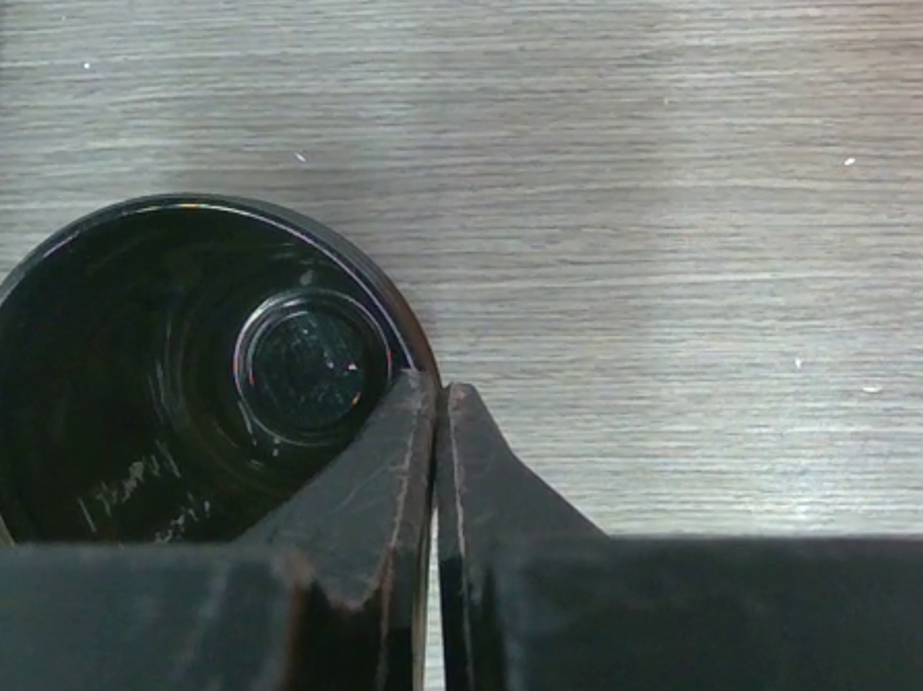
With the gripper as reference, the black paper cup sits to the left.
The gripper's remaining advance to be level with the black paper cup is 4.5 cm.
